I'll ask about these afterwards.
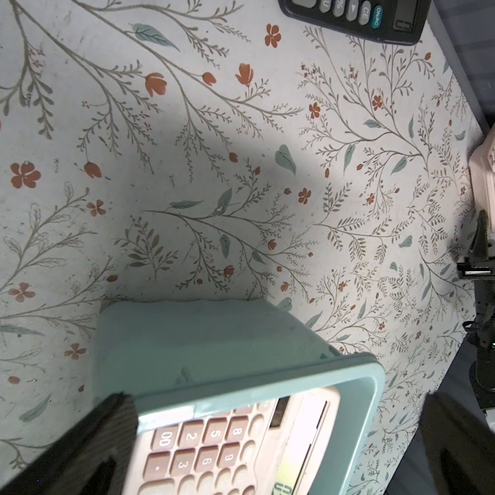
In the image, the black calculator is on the right.
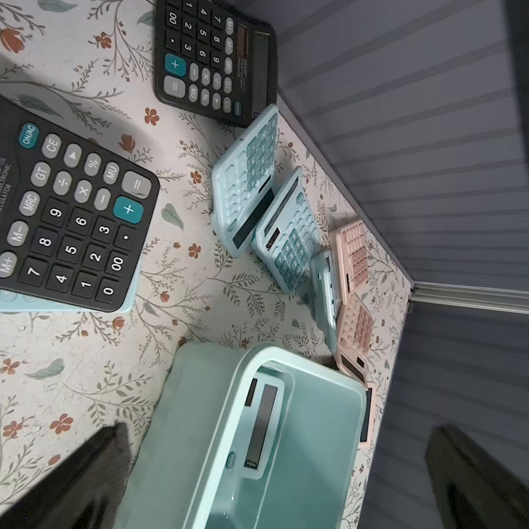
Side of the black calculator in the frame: left.
